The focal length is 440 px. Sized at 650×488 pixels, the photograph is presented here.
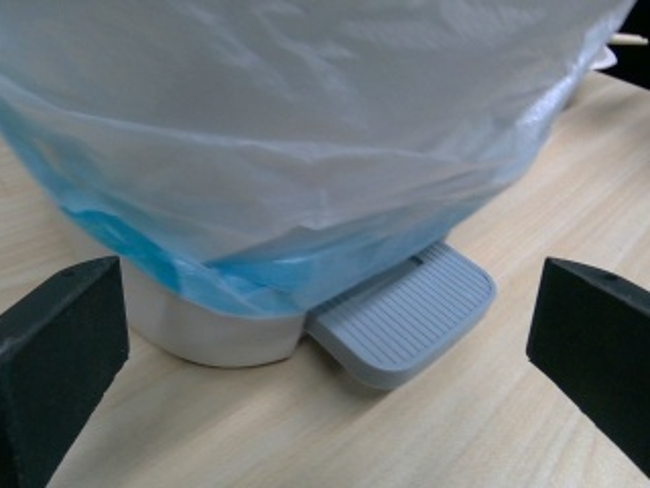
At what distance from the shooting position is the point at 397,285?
15.9cm

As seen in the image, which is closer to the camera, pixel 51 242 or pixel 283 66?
pixel 283 66

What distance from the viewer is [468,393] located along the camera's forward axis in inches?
6.56

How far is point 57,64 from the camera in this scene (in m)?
0.08

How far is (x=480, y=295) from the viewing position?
161mm

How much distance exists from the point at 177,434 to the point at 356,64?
120 mm

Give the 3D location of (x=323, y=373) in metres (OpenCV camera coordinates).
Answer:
(-0.001, 0.047, 0.162)

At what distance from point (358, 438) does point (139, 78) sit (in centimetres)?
12.6

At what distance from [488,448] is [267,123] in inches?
5.24

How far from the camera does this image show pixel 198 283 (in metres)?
0.10

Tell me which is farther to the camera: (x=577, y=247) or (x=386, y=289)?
(x=577, y=247)

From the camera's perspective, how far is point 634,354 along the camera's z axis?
0.07 meters

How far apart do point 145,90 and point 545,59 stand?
0.294 ft

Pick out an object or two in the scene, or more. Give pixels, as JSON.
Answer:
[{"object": "clear-and-blue plastic liner", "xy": [265, 153]}]

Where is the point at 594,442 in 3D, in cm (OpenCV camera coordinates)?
(9.3, 6.9, 16.0)

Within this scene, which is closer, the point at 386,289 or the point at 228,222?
the point at 228,222

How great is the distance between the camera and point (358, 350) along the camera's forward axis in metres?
0.14

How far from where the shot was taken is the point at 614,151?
0.34 m
